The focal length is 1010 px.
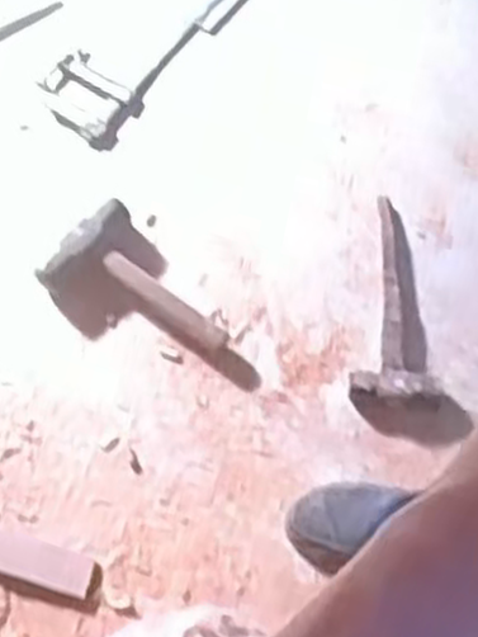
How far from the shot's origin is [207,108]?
170.4cm

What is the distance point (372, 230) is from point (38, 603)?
2.398ft

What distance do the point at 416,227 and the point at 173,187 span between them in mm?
395

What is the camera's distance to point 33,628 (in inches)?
54.09

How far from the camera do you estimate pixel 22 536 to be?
55.74 inches

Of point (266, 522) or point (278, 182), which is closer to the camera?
point (266, 522)

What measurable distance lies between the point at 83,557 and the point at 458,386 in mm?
578

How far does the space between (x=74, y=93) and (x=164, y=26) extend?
201 mm

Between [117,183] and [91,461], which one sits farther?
[117,183]

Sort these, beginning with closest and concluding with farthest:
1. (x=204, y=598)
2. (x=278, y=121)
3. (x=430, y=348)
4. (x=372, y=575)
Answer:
1. (x=372, y=575)
2. (x=204, y=598)
3. (x=430, y=348)
4. (x=278, y=121)

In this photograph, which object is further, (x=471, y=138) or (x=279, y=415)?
(x=471, y=138)

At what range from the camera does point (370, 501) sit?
1.396 m

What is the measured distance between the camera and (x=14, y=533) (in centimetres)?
141.7

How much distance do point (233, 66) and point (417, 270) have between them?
49.5cm

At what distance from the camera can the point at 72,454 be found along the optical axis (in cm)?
147.5

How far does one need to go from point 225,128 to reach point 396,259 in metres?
0.363

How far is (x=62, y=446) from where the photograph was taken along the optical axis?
147.9 centimetres

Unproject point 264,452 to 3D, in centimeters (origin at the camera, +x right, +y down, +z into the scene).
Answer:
(3.5, 18.4, 146.9)

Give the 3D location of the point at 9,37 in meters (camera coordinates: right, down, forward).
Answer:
(-0.412, -0.502, 1.746)

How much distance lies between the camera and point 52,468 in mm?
1465

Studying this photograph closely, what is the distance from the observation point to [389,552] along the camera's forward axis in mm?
301

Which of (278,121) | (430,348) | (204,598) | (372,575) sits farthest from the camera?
(278,121)

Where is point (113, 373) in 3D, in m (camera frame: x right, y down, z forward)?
(-0.187, 0.080, 1.518)
